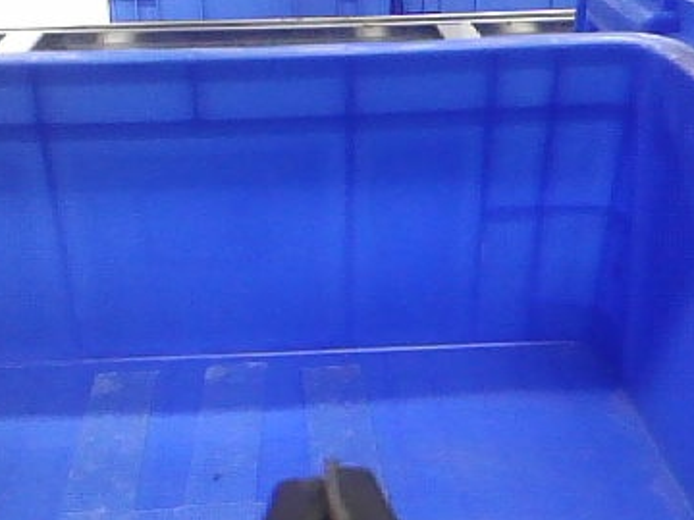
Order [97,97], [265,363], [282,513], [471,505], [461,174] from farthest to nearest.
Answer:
[265,363] > [461,174] > [97,97] > [471,505] > [282,513]

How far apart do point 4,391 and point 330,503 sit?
0.397 metres

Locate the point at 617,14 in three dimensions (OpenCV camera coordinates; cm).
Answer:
(16.9, -15.4, 61.1)

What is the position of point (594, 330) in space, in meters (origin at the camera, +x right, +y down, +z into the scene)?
(0.127, 0.036, 0.492)

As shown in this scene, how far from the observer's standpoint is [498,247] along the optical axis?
1.551 ft

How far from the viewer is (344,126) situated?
436mm

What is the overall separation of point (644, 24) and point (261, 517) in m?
0.366

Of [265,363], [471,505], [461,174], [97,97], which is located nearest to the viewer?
[471,505]

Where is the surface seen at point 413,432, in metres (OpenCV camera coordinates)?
(0.031, 0.079, 0.436)

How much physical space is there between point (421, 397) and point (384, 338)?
0.043 metres

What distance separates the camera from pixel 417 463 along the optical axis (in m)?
0.416

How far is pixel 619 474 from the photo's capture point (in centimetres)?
41.1

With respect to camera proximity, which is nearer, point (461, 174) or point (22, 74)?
point (22, 74)

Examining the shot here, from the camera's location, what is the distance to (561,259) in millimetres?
479

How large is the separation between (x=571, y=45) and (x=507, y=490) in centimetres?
19.7

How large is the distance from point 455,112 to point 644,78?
8.3cm

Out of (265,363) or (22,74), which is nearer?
(22,74)

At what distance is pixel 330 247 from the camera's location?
0.464 meters

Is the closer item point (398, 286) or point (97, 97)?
point (97, 97)

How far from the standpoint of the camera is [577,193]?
1.521ft

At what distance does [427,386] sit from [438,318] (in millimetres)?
38

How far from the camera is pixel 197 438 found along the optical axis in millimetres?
428

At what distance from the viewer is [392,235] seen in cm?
46.4
